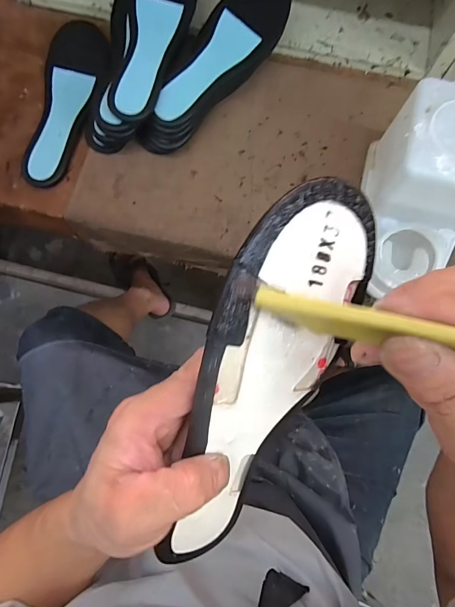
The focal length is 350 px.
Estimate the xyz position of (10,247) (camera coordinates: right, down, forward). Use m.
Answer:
(-0.685, -0.177, 1.120)

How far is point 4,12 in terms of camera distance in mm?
494

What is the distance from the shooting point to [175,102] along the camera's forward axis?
1.348ft

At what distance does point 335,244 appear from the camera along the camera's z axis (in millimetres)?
166

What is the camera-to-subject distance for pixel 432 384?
12.1 cm

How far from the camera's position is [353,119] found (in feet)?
1.54

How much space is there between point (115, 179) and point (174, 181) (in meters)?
0.07

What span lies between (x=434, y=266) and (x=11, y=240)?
3.848 ft

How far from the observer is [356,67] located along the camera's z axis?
1.577 feet

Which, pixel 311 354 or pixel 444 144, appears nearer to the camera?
pixel 311 354

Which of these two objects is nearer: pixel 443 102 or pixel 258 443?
pixel 258 443

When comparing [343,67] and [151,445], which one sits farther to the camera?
[343,67]

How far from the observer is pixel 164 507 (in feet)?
0.52

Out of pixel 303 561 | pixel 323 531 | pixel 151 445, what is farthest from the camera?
pixel 323 531

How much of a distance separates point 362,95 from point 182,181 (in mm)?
273

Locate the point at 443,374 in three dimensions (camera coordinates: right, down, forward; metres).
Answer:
(0.072, 0.024, 0.118)

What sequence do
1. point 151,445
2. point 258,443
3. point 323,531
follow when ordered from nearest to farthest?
1. point 151,445
2. point 258,443
3. point 323,531

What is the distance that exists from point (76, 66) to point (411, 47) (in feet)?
1.47

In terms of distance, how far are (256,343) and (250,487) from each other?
1.277 feet

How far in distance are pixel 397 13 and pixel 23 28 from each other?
0.52m

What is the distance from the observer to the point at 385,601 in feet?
2.94

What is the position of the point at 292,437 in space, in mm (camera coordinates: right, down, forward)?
(98, 201, 532)

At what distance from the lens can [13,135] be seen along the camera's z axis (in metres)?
0.46
